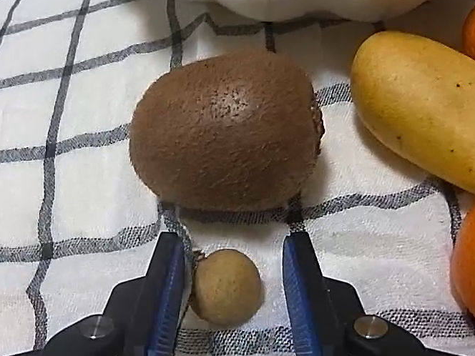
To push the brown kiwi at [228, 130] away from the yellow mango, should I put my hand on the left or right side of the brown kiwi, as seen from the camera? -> right
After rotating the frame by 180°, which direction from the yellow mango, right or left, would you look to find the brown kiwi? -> right
